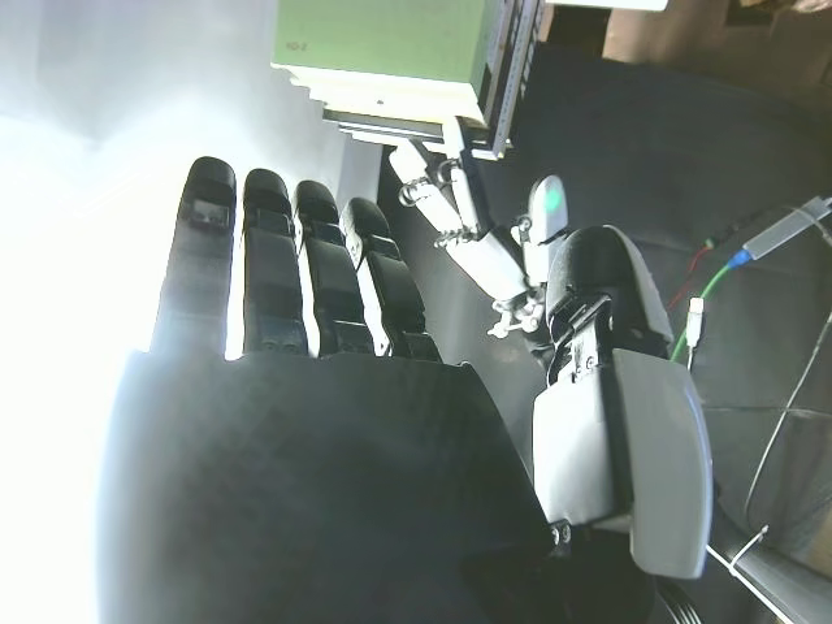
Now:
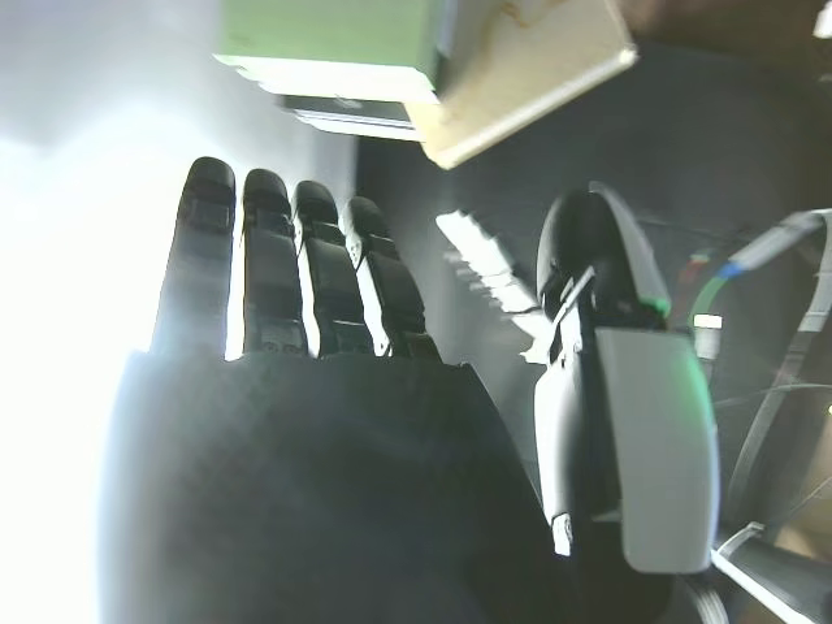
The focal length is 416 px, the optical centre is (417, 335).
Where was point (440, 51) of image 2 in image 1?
[489, 68]
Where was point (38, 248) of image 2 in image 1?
[80, 241]
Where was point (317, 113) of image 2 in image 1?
[359, 125]
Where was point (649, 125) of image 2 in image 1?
[675, 148]
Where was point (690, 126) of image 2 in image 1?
[716, 151]
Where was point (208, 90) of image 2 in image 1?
[249, 95]
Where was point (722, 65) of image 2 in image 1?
[750, 92]
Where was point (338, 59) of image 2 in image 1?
[392, 71]
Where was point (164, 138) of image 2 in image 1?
[205, 140]
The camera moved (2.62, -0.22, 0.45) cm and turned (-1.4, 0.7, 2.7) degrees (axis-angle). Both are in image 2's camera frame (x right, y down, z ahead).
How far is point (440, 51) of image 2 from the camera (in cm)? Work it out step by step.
Same point in image 1: (489, 68)
Lens distortion: too large to triangulate
Estimated depth ≈ 31.8 cm
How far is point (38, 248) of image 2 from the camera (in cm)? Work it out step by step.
Same point in image 1: (80, 241)
Lens distortion: too large to triangulate
Estimated depth ≈ 37.9 cm
